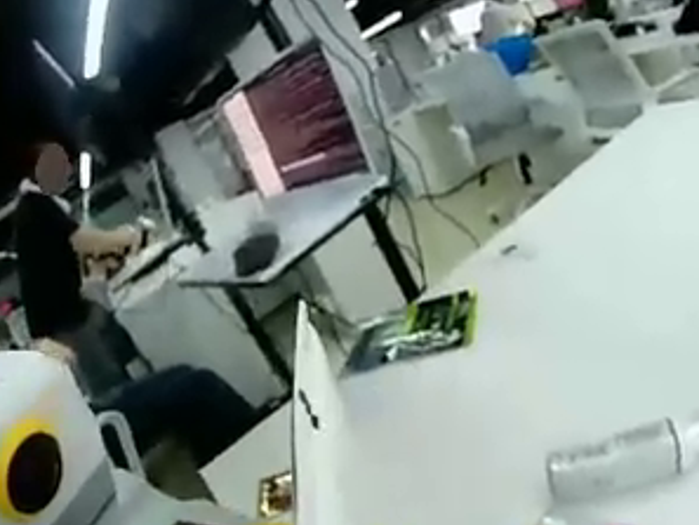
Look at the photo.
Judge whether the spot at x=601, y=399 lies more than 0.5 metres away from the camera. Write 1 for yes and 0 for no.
0
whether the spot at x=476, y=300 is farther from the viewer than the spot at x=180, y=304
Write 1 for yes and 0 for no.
0
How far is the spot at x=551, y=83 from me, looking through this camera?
2.28 metres.
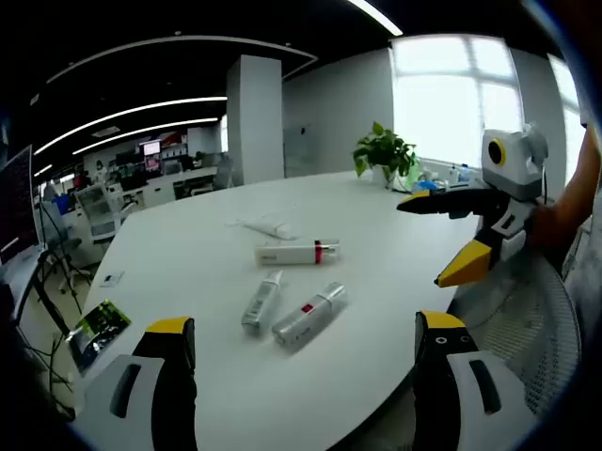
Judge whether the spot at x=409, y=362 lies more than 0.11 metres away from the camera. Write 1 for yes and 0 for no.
1
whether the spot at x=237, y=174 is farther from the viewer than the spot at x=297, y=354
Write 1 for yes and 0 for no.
1
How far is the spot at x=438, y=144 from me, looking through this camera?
1.74 metres.
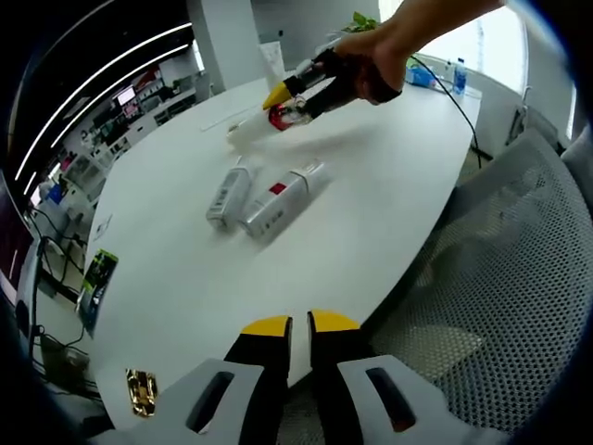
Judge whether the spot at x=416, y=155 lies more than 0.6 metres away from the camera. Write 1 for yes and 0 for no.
0
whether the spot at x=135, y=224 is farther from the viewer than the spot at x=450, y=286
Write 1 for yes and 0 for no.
1
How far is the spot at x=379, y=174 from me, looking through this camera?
0.24 metres.
